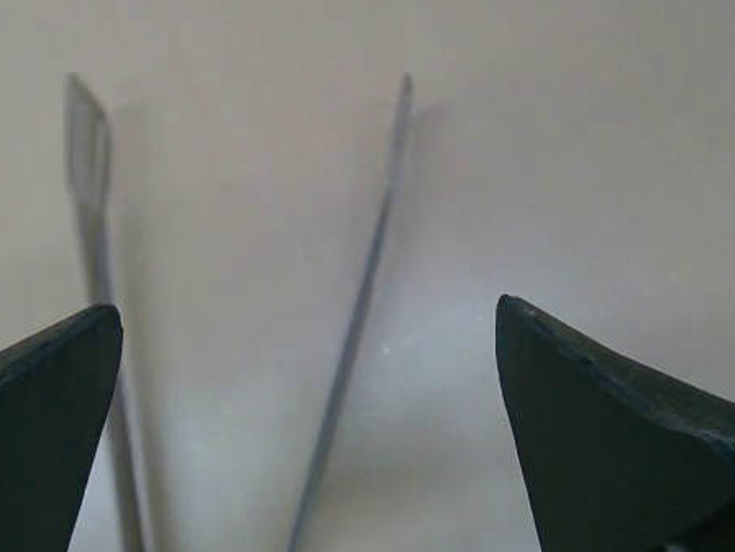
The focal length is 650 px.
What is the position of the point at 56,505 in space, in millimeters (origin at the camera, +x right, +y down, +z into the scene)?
(-55, 41, 114)

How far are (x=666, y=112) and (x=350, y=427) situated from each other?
194mm

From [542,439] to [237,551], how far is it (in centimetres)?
16.0

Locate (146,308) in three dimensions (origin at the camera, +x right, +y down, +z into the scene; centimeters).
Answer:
(-9.2, 1.3, 26.6)

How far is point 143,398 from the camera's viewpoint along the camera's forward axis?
25.6cm

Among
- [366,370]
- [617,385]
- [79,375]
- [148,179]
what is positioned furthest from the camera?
[148,179]

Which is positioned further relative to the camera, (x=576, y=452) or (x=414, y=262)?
(x=414, y=262)

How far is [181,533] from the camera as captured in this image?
24.3 cm

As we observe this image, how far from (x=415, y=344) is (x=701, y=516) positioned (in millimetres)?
190

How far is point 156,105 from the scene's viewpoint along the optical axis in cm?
29.2

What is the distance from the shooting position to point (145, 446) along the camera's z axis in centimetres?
25.1

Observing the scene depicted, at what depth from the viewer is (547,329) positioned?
0.409ft

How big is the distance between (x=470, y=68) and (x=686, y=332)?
0.475 feet

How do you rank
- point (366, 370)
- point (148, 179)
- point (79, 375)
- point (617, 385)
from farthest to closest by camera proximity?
1. point (148, 179)
2. point (366, 370)
3. point (79, 375)
4. point (617, 385)

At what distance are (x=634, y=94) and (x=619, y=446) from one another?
0.242m

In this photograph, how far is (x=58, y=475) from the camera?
0.376 ft

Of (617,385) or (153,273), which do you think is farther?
(153,273)

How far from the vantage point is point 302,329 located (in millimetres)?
263

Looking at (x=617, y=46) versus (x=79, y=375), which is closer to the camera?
(x=79, y=375)

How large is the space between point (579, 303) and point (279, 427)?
129mm

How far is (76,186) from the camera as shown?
282mm

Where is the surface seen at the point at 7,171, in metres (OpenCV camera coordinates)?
(-0.165, -0.048, 0.284)

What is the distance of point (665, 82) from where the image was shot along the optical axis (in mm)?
293
